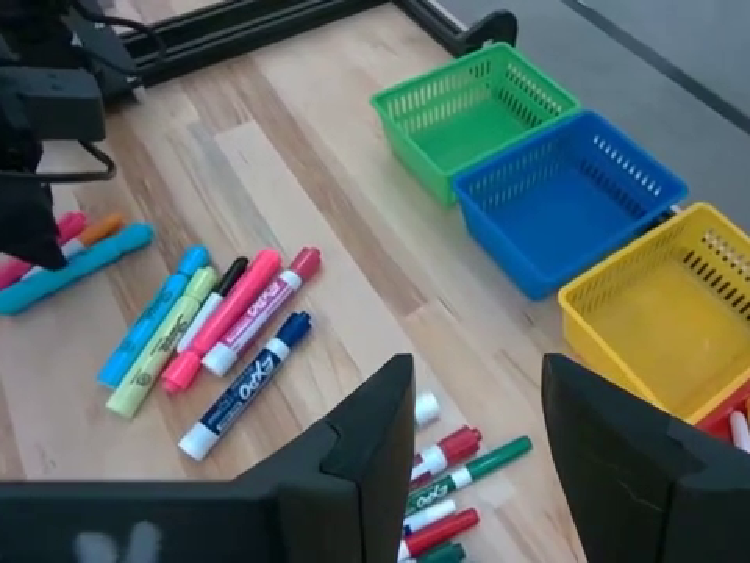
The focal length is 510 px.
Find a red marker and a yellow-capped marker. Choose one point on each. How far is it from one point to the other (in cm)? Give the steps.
Red marker: at (183, 368), depth ≈ 35.2 cm
Yellow-capped marker: at (127, 398), depth ≈ 34.0 cm
Gap across the image ≈ 3.7 cm
Depth gap = 35.2 - 34.0 = 1.2 cm
Straight-line distance = √(gap across the image² + depth gap²) = √(3.7² + 1.2²) = 3.9 cm
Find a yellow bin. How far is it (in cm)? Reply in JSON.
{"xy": [686, 310], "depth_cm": 39.6}
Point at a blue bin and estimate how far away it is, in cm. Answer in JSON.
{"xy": [569, 194], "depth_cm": 45.4}
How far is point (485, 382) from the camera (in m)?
0.367
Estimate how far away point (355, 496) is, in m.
0.057
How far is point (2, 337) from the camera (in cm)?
37.7
